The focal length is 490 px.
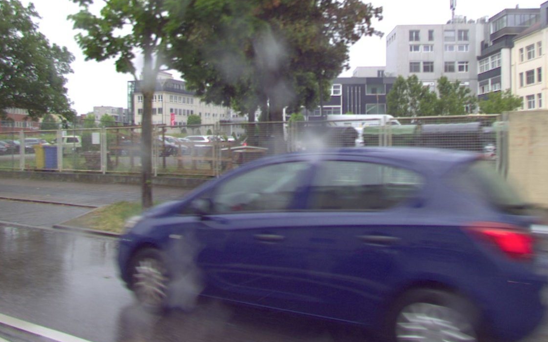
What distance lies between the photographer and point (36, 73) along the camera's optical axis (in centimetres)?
2970

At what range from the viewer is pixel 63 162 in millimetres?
18195

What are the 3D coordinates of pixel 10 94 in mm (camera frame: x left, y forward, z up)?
(15052, 27734, 4294)

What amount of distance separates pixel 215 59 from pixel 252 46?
3645mm

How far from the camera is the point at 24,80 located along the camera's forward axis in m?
33.0

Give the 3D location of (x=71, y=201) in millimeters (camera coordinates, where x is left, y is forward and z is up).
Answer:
(5233, 12738, -746)

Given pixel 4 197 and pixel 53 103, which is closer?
pixel 4 197

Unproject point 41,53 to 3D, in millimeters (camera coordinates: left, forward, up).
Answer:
(13328, 27584, 6580)

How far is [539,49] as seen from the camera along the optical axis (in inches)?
2675

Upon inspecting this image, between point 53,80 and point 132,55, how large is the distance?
21075mm

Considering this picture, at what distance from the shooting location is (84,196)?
13670 millimetres

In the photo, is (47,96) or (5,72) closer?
(47,96)

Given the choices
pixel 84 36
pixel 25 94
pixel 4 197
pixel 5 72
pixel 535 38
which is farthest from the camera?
pixel 535 38

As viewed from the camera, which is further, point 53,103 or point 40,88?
point 53,103

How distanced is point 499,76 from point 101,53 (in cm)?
7861

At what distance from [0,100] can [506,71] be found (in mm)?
71733

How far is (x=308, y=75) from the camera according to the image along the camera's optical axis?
19840 mm

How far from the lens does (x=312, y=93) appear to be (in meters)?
22.1

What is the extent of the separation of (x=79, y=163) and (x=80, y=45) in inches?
371

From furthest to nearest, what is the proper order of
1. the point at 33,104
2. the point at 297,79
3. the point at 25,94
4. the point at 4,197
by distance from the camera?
1. the point at 33,104
2. the point at 25,94
3. the point at 297,79
4. the point at 4,197

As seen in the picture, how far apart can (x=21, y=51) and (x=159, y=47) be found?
883 inches

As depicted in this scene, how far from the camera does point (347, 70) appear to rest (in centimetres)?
1739

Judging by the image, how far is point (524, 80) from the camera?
2810 inches
